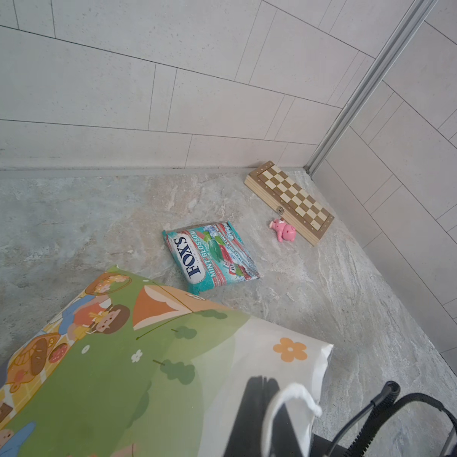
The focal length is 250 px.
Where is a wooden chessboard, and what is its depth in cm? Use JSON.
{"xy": [279, 191], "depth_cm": 67.6}
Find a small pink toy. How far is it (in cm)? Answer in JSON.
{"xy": [284, 229], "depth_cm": 61.6}
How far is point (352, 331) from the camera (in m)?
0.550
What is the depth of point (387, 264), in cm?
78.4
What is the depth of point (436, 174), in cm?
65.1
